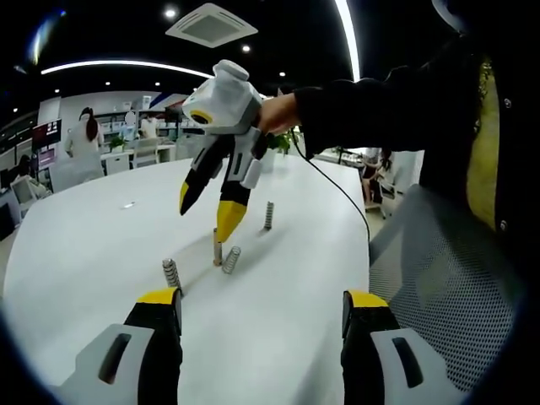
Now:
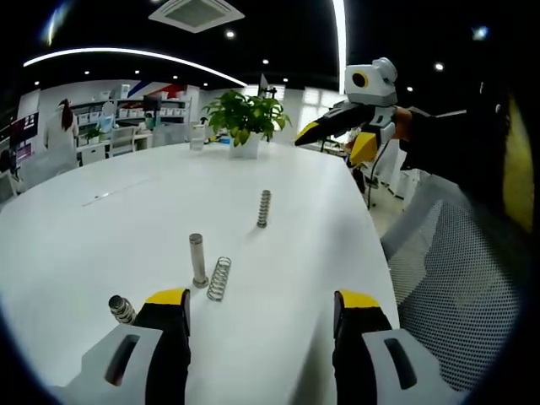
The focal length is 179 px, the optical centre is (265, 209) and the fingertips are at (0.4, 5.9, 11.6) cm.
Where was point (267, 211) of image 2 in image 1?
[271, 217]
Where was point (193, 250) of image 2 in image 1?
[214, 237]
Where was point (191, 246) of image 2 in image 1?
[214, 235]
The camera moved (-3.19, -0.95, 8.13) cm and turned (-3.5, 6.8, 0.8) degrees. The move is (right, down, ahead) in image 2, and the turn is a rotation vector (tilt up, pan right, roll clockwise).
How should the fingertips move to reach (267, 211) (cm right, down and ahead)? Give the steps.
Match in image 1: (271, 217)
Lens distortion: small
Corrected for the turn = (271, 217) rotated by (3.5, -6.8, -0.8) degrees = (250, 206)
Disparity in x = 250 - 267 = -17 px
Pixels from centre = 250 - 265 = -15 px
Depth = (focal length * move right - pixels from centre * move ahead) / disparity = (179 * (-3.19) - (-15) * 8.13) / (-17) = (-571.01 - (-121.95)) / (-17) = -449.06 / (-17) = 26.4 cm
Right of the camera = (x - centre x) * depth / focal length = (267 - 265) * 26.4 / 179 = 0.3 cm
Down from the camera = (y - centre y) * depth / focal length = (211 - 209) * 26.4 / 179 = 0.3 cm
From the fingertips = (right, down, depth) - fingertips = (0.3, 0.3, 26.4) - (0.4, 5.9, 11.6) = (-0.1, -5.6, 14.8) cm
Between the fingers? no
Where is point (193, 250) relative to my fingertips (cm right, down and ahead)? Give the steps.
Match in image 1: (214, 237)
Lens distortion: small
Corrected for the turn = (214, 237) rotated by (3.5, -6.8, -0.8) degrees = (191, 228)
Disparity in y = 228 - 250 = -22 px
Pixels from centre = 228 - 209 = 19 px
Depth = (focal length * move down - pixels from centre * move ahead) / disparity = (179 * (-0.95) - 19 * 8.13) / (-22) = (-170.05 - 154.47) / (-22) = -324.52 / (-22) = 14.8 cm
Right of the camera: about -6.3 cm
Down from the camera: about 3.6 cm
From the fingertips = (right, down, depth) - fingertips = (-6.3, 3.6, 14.8) - (0.4, 5.9, 11.6) = (-6.7, -2.3, 3.2) cm
Between the fingers? no
